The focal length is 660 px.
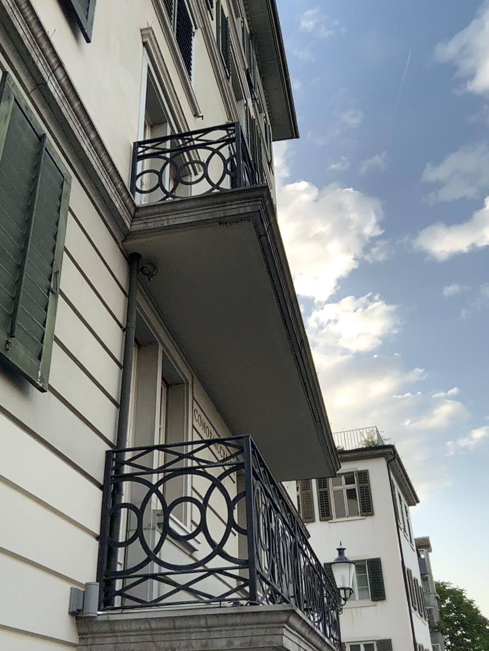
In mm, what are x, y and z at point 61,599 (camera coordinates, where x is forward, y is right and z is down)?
(3108, -854, 1280)

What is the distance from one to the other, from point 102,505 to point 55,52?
257 cm

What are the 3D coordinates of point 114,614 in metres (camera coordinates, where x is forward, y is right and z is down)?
(3.17, -0.62, 1.38)

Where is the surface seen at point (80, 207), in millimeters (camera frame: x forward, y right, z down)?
(3945, -978, -704)

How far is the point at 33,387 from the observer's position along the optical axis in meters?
3.07

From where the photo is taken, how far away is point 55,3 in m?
4.29

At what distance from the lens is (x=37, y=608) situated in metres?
2.87

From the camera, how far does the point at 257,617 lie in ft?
10.3

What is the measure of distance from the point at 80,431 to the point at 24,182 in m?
1.35

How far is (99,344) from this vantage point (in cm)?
408

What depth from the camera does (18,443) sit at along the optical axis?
290cm

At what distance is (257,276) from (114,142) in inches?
57.0

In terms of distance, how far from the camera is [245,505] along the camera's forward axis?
3528mm

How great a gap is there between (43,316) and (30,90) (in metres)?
1.18

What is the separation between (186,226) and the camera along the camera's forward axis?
4499 mm

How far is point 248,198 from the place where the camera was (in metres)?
4.49
